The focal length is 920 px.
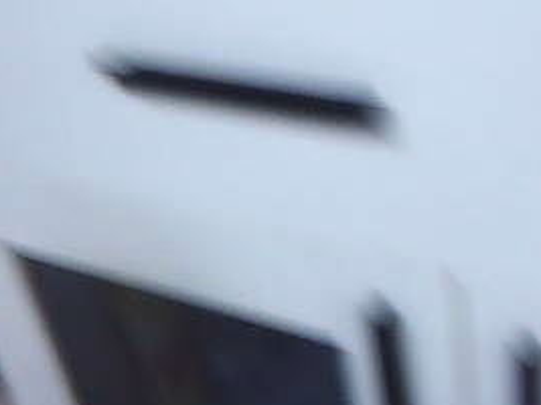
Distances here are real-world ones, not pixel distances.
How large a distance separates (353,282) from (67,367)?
319 mm

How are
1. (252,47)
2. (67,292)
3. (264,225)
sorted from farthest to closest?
(67,292), (264,225), (252,47)

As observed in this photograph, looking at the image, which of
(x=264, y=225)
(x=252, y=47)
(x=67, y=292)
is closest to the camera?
(x=252, y=47)

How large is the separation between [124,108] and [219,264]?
0.10 metres

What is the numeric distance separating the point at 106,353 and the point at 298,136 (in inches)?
15.28

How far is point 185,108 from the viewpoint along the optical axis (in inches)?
17.75

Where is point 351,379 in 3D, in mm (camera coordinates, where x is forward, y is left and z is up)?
(521, -45, -97)

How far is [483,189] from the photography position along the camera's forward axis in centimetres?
38.4

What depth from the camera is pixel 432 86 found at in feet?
1.19

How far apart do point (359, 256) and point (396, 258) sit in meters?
0.02

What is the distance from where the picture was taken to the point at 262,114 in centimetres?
42.4

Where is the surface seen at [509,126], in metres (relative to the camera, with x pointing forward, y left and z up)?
(0.356, -0.094, 0.029)

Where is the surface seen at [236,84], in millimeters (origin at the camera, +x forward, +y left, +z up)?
(409, 16, 53)

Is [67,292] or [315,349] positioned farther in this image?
[67,292]

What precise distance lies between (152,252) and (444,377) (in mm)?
181

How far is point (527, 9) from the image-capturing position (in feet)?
1.05

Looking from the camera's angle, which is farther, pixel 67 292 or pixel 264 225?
pixel 67 292

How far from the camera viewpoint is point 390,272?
44.9 cm

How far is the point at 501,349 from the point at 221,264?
0.16 metres

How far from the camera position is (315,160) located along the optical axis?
427 mm

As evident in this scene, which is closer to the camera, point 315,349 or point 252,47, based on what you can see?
point 252,47

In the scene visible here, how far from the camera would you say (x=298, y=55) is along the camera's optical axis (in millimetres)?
391

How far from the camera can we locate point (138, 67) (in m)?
0.44
